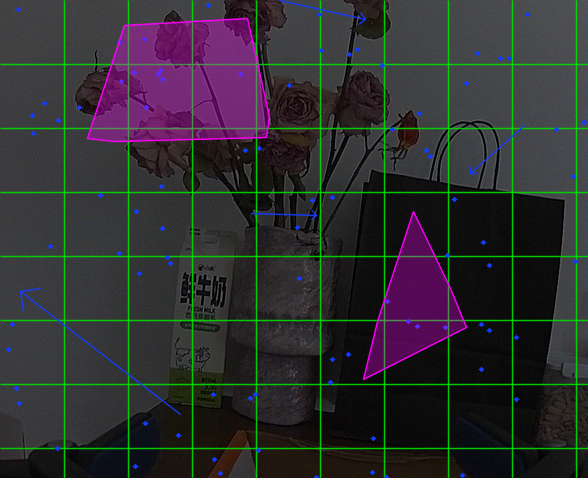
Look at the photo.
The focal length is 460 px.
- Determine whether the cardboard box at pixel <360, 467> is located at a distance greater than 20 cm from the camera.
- yes
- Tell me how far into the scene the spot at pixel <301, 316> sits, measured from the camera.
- 53.5 cm
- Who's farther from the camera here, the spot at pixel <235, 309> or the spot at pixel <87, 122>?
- the spot at pixel <87, 122>
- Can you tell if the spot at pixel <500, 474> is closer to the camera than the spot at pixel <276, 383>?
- yes
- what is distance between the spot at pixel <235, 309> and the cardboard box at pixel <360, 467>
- 29.1 cm
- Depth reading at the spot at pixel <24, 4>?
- 77.6 cm
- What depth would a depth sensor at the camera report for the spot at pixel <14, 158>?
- 74.6 cm
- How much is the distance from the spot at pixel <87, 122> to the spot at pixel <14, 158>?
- 17.5 cm
